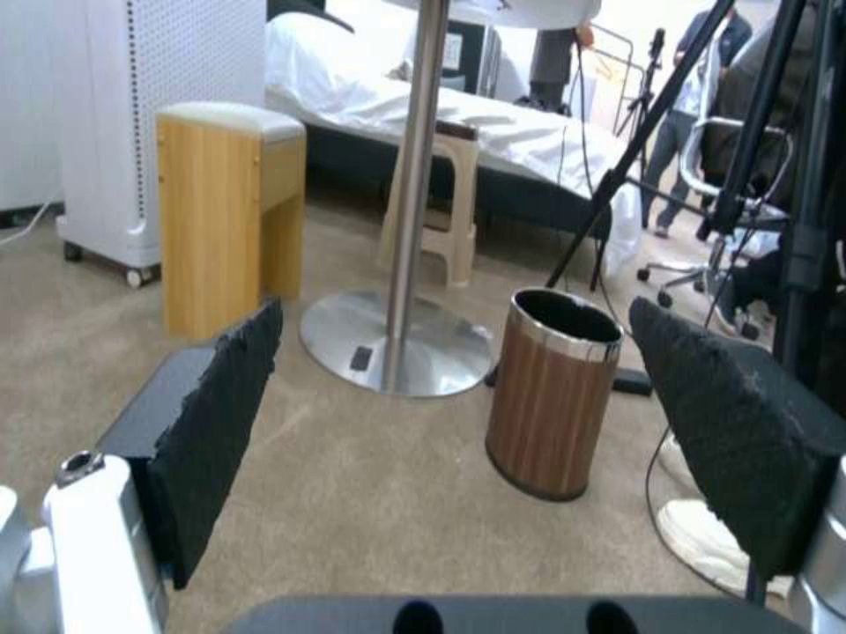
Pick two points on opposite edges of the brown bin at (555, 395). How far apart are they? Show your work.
Physical size ≈ 21.1 cm
Edges: (497, 382), (606, 407)
Size in the image = √((606 - 497)² + (407 - 382)²) = 112 px
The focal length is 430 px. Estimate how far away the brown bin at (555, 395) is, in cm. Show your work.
Depth = focal length × physical size / size in the image = 430 × 21.1 / 112 = 81.0 cm
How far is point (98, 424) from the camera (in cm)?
78.9
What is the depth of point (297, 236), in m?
1.352
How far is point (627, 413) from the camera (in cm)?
117.4
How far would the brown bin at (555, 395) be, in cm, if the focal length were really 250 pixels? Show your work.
Depth = focal length × physical size / size in the image = 250 × 21.1 / 112 = 47.1 cm
